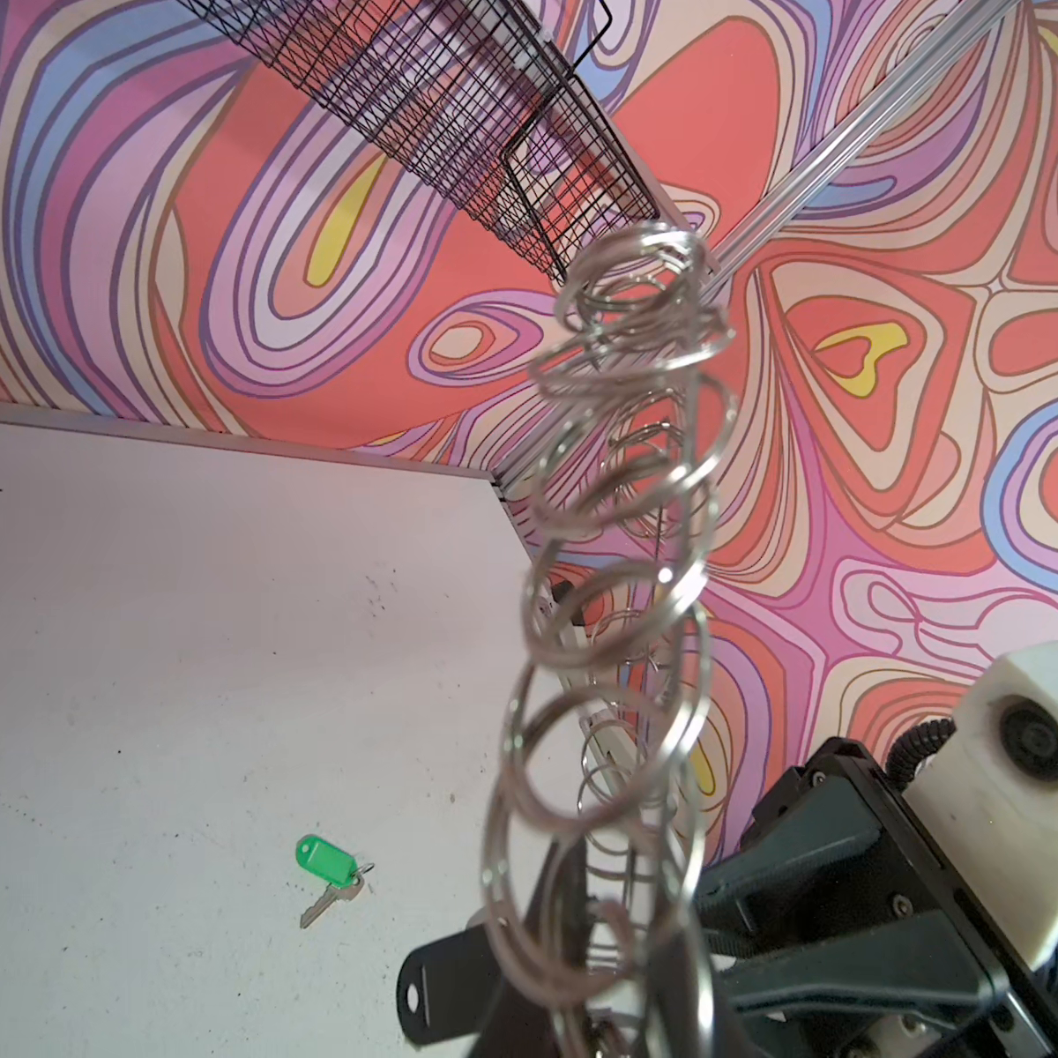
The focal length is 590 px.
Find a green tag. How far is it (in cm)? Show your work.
Location: (320, 857)
Opposite edges: (297, 845), (354, 878)
Apparent size = sqrt((354 - 297)**2 + (878 - 845)**2) = 66 px
True size ~ 4.9 cm
Distance = focal length * true size / apparent size = 590 * 4.9 / 66 = 43.8 cm
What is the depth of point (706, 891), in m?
0.154
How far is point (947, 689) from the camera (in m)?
0.702
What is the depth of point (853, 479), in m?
0.760
